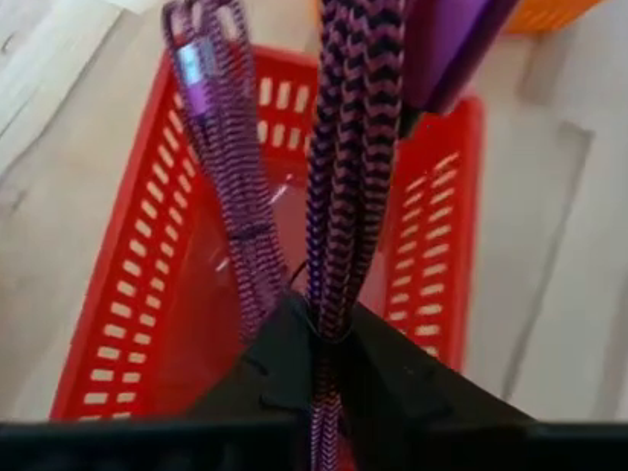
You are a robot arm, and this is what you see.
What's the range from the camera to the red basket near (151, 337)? 7.1 inches.
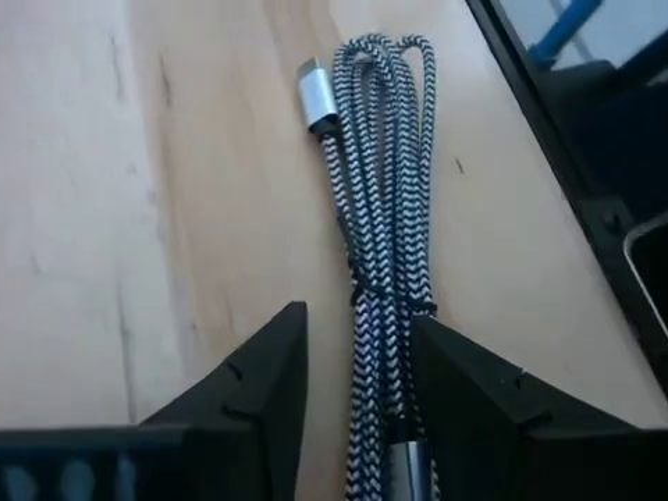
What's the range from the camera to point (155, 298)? 4.0 inches.
